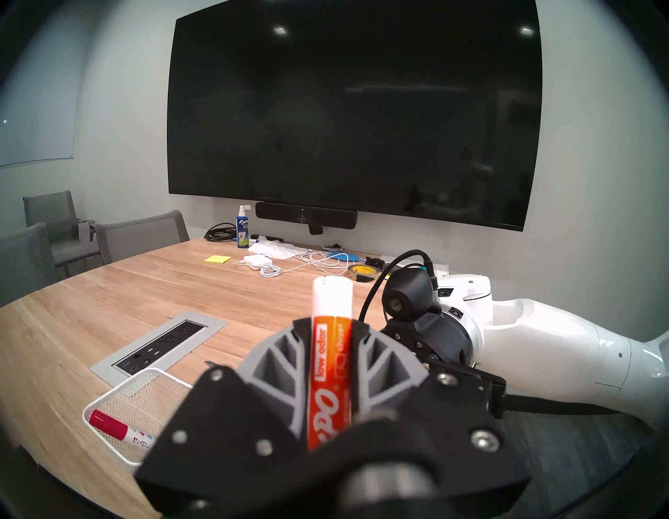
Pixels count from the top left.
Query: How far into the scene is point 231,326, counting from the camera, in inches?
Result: 21.0
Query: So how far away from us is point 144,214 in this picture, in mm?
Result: 1523
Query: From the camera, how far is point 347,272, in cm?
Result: 88.6
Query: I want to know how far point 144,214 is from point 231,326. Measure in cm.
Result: 148.0
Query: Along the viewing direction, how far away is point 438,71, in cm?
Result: 80.5
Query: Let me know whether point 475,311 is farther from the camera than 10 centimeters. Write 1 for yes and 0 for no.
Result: 1
